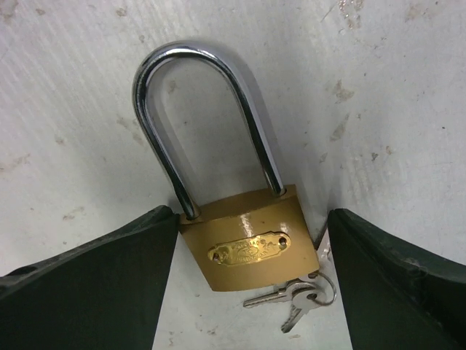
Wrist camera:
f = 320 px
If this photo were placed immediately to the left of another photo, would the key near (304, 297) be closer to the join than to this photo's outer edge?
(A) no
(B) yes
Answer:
B
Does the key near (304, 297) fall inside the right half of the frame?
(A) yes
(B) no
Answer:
A
